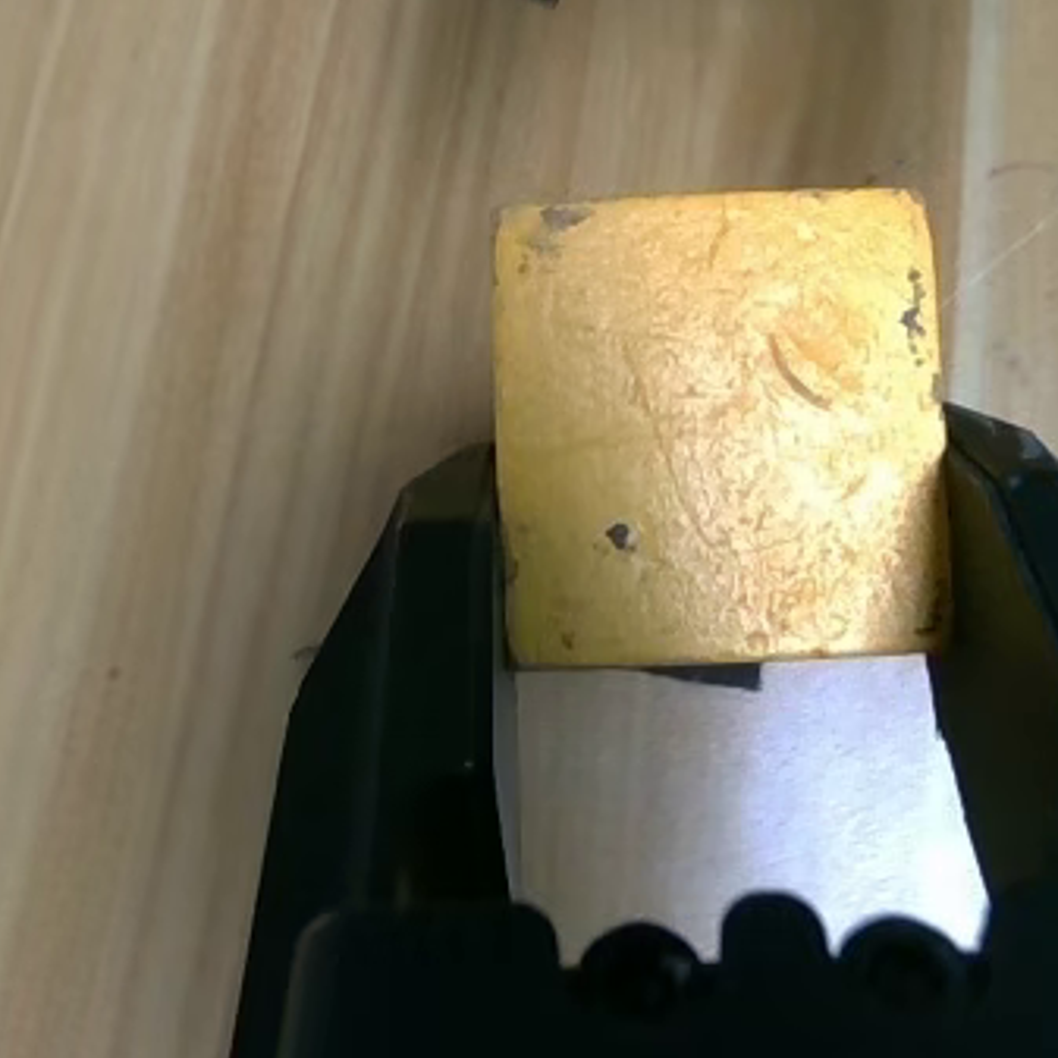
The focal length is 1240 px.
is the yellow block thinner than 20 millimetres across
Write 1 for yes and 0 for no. 0
